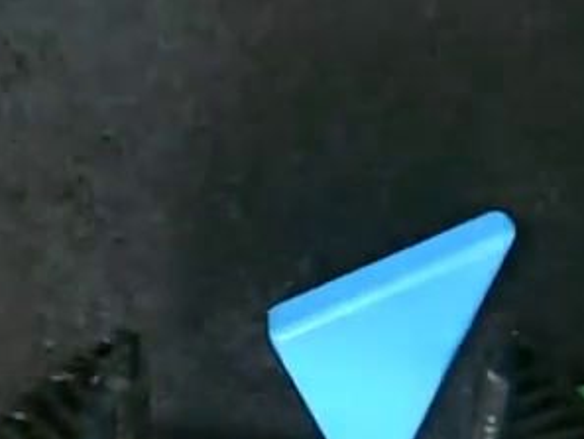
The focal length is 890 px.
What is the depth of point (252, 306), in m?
0.129
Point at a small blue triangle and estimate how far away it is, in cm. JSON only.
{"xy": [366, 343], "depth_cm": 12.5}
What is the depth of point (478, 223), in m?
0.119
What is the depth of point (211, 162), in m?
0.120
